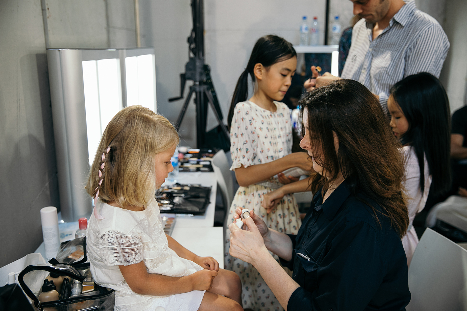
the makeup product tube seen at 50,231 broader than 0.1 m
no

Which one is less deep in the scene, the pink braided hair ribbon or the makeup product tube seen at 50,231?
pink braided hair ribbon

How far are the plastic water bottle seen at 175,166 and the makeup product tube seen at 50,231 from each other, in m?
0.97

